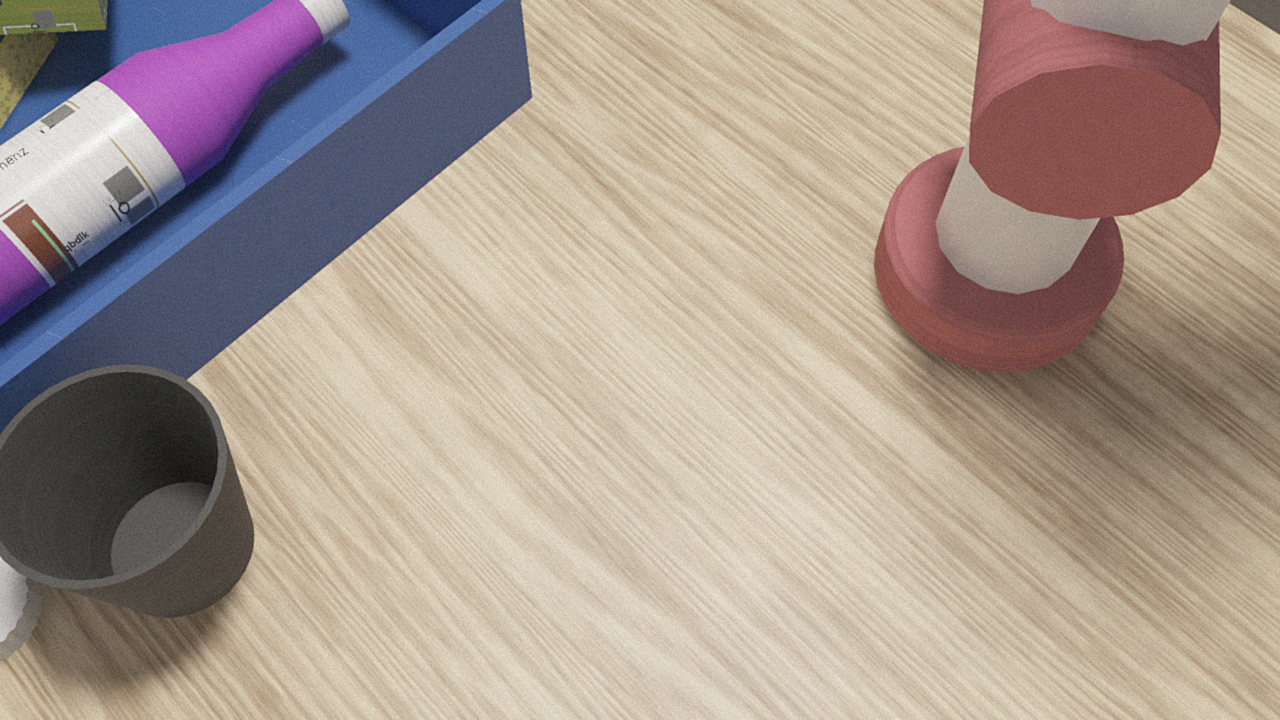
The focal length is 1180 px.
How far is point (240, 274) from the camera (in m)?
0.513
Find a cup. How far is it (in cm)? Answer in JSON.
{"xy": [124, 493], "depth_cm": 49.0}
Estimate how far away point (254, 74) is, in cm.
56.2
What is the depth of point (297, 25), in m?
0.573
